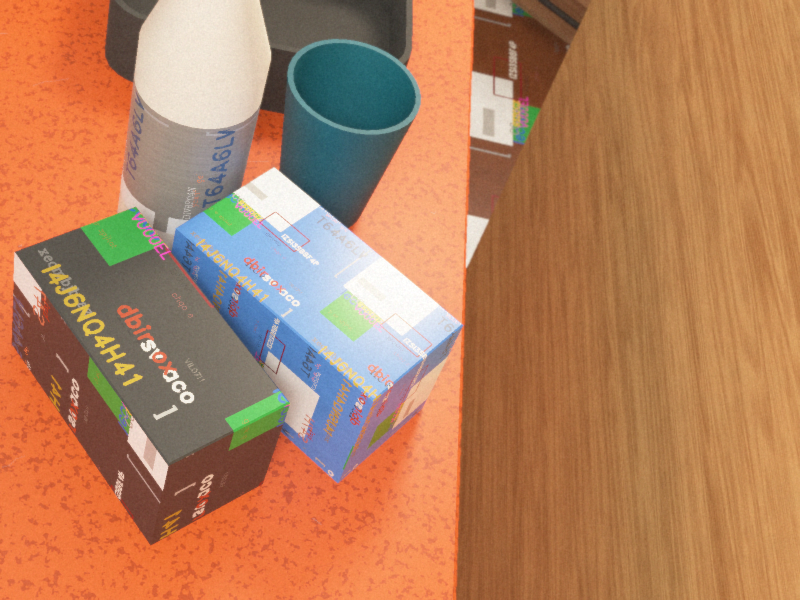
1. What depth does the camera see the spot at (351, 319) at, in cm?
~57.1 cm
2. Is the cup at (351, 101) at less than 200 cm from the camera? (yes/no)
yes
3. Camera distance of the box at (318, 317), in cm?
~56.7 cm
